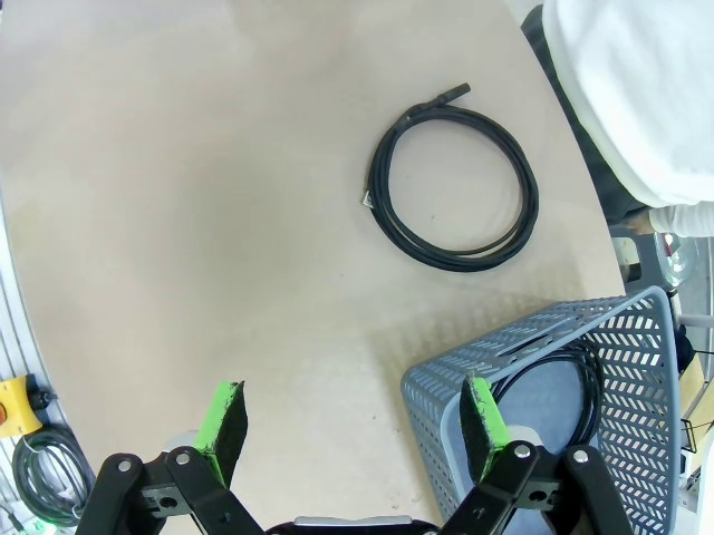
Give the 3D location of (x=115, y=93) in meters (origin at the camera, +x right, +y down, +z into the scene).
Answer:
(-0.233, -0.177, 0.309)

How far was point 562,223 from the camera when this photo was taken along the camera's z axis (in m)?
0.385

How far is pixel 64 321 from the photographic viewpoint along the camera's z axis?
11.68 inches

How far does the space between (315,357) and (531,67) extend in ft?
1.282

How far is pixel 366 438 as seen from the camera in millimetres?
343

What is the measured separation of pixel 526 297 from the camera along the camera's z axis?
1.228 ft

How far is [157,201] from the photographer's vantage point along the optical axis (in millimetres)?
317

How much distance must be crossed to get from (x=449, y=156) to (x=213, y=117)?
0.221m

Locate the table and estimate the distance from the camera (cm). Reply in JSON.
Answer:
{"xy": [167, 223], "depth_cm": 31.8}

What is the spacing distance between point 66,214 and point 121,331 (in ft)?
0.402

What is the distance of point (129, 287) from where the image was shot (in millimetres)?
310

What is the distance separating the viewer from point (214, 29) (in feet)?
1.075

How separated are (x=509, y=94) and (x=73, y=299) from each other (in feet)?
1.569

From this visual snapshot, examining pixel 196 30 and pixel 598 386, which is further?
pixel 598 386

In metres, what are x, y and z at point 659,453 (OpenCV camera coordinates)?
(0.297, 0.174, 0.288)

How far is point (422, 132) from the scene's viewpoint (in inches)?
14.18

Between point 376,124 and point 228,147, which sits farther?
point 376,124
